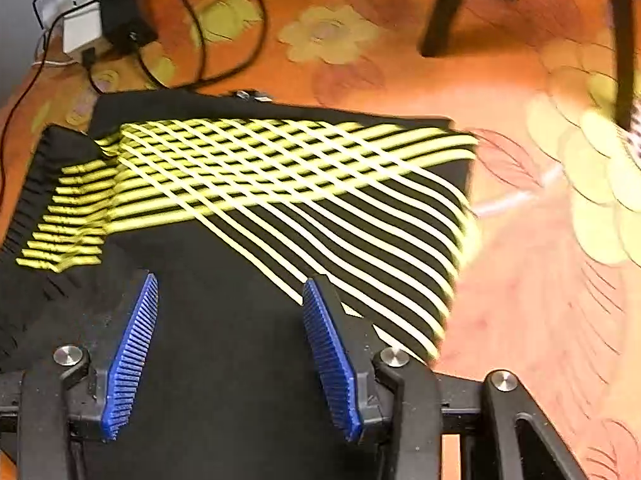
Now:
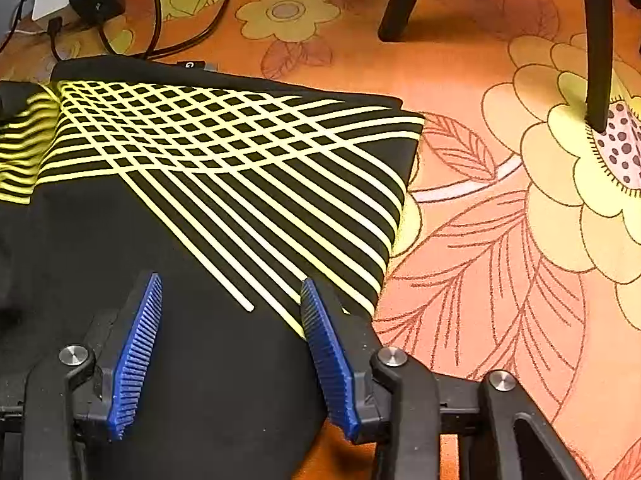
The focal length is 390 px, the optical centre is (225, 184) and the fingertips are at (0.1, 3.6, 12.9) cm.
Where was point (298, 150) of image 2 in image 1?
[365, 174]
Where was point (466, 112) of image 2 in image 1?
[509, 124]
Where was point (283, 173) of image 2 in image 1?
[356, 199]
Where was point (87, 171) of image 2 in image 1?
[158, 214]
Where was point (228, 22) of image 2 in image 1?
[271, 46]
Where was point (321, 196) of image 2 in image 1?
[397, 217]
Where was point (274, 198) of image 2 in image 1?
[352, 224]
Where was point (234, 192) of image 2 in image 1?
[314, 220]
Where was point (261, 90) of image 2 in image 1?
[320, 118]
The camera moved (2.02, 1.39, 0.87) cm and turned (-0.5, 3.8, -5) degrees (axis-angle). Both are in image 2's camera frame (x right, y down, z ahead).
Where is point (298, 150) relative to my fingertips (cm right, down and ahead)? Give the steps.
Match in image 1: (365, 174)
Lens distortion: too large to triangulate
Depth by eye ≈ 14.6 cm
Right of the camera = (x - centre x) × depth / focal length = (298 - 225) × 14.6 / 390 = 2.7 cm
Down from the camera = (y - centre y) × depth / focal length = (150 - 184) × 14.6 / 390 = -1.3 cm
Offset = (right, down, depth) - fingertips = (2.7, -1.3, 14.6) - (0.1, 3.6, 12.9) = (2.6, -4.9, 1.7) cm
Would closing now pinch that exact spot? no
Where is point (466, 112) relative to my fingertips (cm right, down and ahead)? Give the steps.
Match in image 1: (509, 124)
Lens distortion: too large to triangulate
Depth by eye ≈ 14.7 cm
Right of the camera ≈ 10.7 cm
Down from the camera ≈ -3.2 cm
Offset = (right, down, depth) - fingertips = (10.7, -3.2, 14.7) - (0.1, 3.6, 12.9) = (10.6, -6.8, 1.8) cm
Would closing now pinch that exact spot? no
